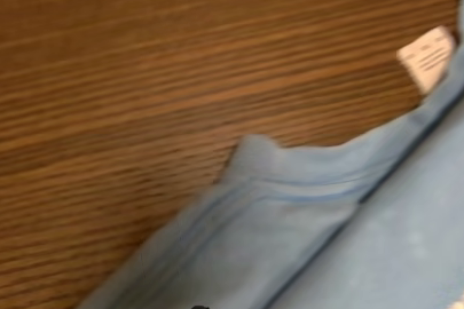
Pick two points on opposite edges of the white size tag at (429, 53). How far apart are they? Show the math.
Real size ≈ 2.0 cm
Opposite edges: (418, 37), (443, 73)
Size in pixels = √((443 - 418)² + (73 - 37)²) = 44 px
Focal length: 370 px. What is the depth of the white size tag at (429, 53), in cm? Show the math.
Depth = focal length × real size / size in pixels = 370 × 2.0 / 44 = 16.8 cm
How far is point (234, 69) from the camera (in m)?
0.160
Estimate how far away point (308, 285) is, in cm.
14.6
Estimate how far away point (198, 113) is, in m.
0.156
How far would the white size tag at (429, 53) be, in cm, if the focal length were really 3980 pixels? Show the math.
Depth = focal length × real size / size in pixels = 3980 × 2.0 / 44 = 180.9 cm
